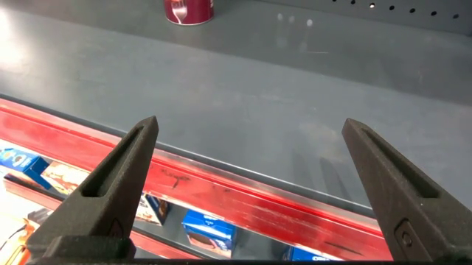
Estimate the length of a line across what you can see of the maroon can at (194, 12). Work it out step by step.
Physical size ≈ 7.0 cm
Edge pixels: (165, 12), (213, 12)
Size in the image = 213 - 165 = 48 px
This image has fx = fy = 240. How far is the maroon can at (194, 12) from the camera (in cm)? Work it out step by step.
Depth = focal length · physical size / size in the image = 240 · 7.0 / 48 = 35.0 cm
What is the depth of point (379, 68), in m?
0.296
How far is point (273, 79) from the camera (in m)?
0.277
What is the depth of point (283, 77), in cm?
27.9
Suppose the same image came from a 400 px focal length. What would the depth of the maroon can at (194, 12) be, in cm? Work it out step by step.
Depth = focal length · physical size / size in the image = 400 · 7.0 / 48 = 58.3 cm
